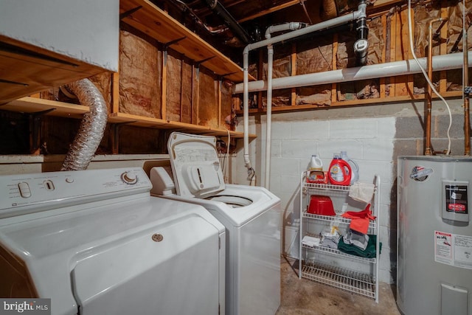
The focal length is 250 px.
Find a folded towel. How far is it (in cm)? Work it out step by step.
Pixel: (360, 251)
Edge pixels: (338, 248), (381, 247)
Size in pixels = √((381 − 338)² + (248 − 247)²) = 43 px
Physical size ≈ 28.6 cm
Distance = focal length × physical size / size in pixels = 250 × 28.6 / 43 = 166.3 cm
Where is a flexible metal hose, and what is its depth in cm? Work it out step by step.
Pixel: (86, 126)
Edge pixels: (80, 169), (93, 83)
Size in pixels = √((93 − 80)² + (169 − 83)²) = 87 px
Physical size ≈ 37.4 cm
Distance = focal length × physical size / size in pixels = 250 × 37.4 / 87 = 107.5 cm
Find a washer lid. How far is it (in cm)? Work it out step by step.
Pixel: (195, 164)
Edge pixels: (181, 133), (209, 195)
Size in pixels = √((209 − 181)² + (195 − 133)²) = 68 px
Physical size ≈ 39.5 cm
Distance = focal length × physical size / size in pixels = 250 × 39.5 / 68 = 145.2 cm
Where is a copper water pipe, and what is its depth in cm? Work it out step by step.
Pixel: (431, 78)
Edge pixels: (426, 155), (434, 19)
Size in pixels = √((434 − 426)² + (155 − 19)²) = 136 px
Physical size ≈ 84.8 cm
Distance = focal length × physical size / size in pixels = 250 × 84.8 / 136 = 155.9 cm
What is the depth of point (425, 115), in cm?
168.3
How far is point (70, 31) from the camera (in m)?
0.552
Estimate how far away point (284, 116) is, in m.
2.133
